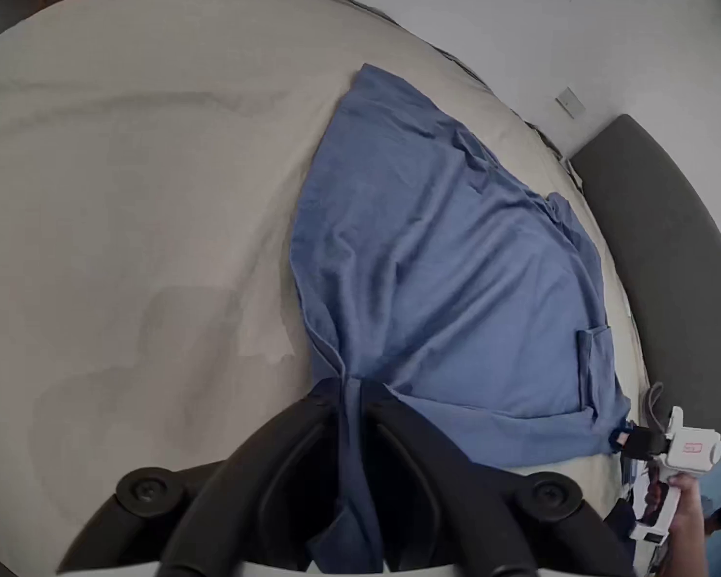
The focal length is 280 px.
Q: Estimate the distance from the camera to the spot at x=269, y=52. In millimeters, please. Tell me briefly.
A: The depth is 339 mm.
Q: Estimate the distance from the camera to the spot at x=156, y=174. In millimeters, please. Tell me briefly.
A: The depth is 171 mm.
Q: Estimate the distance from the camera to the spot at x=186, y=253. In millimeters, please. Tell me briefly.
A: The depth is 157 mm.
